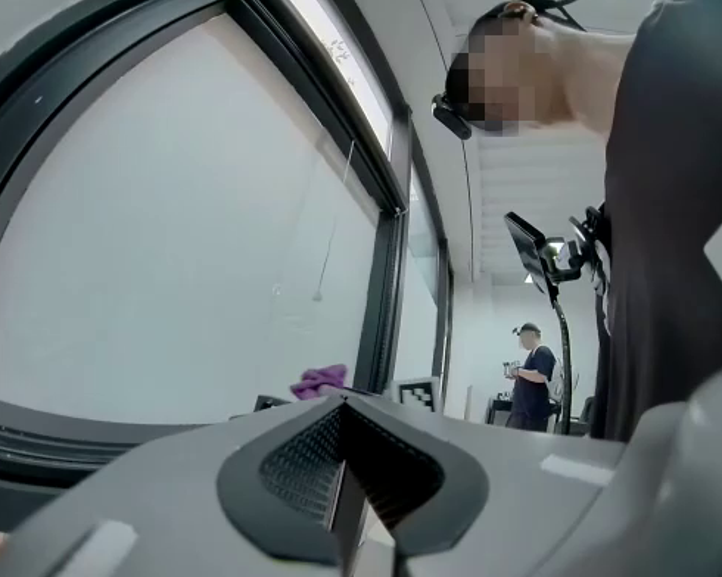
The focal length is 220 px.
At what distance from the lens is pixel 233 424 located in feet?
0.23

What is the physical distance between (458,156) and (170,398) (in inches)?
73.19

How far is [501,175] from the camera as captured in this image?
69.61 inches

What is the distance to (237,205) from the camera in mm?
329

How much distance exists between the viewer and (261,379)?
14.48 inches

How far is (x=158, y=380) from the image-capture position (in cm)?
21.0

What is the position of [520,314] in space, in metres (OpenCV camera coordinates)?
(2.265, 0.354, 2.800)

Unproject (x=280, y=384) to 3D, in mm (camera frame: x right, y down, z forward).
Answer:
(-161, 196, 410)

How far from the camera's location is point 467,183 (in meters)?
1.60

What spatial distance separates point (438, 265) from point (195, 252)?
2295mm

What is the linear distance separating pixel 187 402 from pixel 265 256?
27.4 centimetres

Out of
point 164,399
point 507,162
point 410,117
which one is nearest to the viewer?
point 164,399

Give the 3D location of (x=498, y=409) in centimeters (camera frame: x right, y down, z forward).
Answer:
(161.6, 139.4, 218.4)

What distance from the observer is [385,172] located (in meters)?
0.66

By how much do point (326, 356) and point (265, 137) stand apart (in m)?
0.52

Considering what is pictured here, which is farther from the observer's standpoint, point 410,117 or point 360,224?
point 410,117

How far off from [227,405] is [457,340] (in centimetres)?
302.1

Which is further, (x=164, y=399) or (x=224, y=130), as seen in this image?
(x=224, y=130)

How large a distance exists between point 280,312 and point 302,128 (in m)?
0.43

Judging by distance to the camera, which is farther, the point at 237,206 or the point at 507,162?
the point at 507,162

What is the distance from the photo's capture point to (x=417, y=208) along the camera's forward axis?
164.7cm

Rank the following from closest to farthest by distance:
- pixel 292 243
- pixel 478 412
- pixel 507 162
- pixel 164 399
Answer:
pixel 164 399
pixel 292 243
pixel 507 162
pixel 478 412

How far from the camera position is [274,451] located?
2.33 inches
